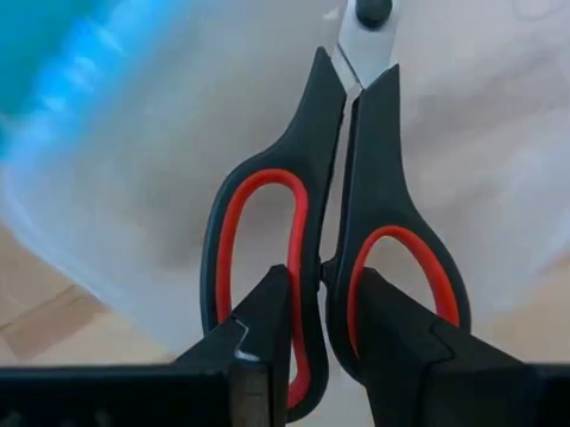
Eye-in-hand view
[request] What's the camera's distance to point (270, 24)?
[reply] 14 centimeters
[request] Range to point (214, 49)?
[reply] 14 centimeters
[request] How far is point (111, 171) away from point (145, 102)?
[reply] 3 centimeters
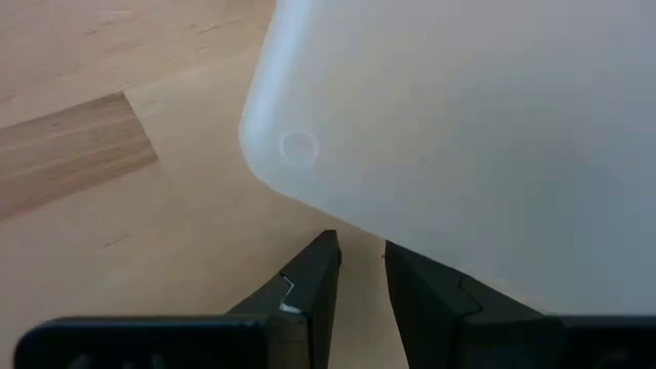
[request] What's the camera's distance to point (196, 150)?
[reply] 11 centimeters
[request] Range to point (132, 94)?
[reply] 10 centimeters
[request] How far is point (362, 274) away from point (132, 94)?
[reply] 9 centimeters
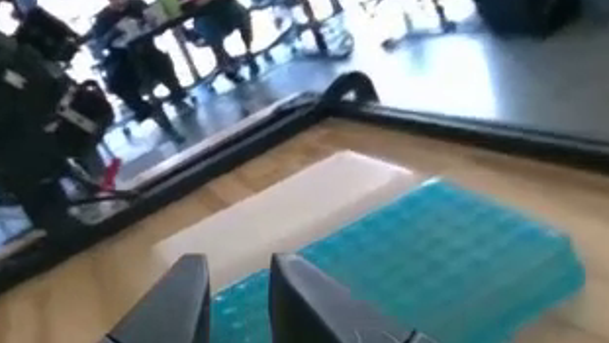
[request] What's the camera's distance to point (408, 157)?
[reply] 62 centimeters
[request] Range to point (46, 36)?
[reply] 56 centimeters
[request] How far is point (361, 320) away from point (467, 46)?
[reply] 395 centimeters
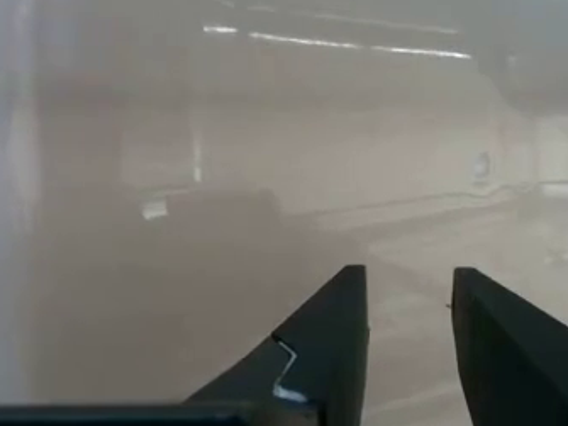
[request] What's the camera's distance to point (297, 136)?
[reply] 12 centimeters
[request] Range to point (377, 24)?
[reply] 13 centimeters
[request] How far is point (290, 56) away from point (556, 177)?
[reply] 9 centimeters
